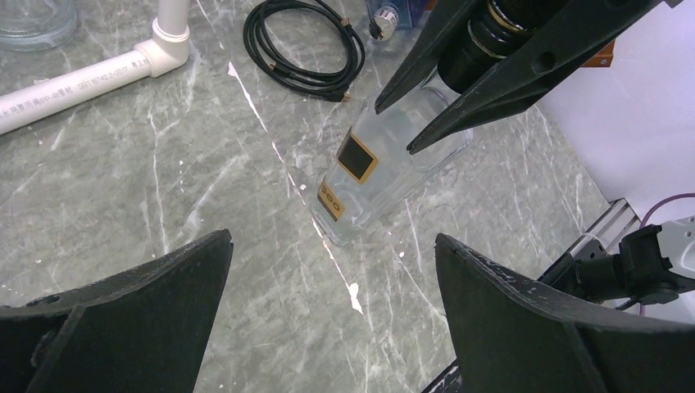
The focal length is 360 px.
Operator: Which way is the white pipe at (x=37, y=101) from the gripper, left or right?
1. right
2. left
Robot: 2.
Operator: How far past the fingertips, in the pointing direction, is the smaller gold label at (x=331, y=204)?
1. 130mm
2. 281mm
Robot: 1.
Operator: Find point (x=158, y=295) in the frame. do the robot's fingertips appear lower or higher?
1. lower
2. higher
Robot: 2.
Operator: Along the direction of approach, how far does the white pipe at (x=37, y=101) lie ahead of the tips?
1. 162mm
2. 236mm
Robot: 1.
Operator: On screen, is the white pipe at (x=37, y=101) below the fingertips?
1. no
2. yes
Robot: 1.
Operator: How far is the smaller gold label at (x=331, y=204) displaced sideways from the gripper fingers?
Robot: Left 10mm.
